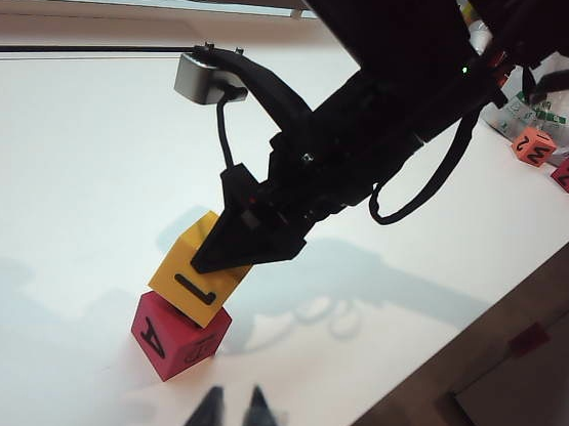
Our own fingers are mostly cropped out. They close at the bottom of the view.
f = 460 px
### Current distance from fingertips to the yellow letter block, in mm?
around 224mm

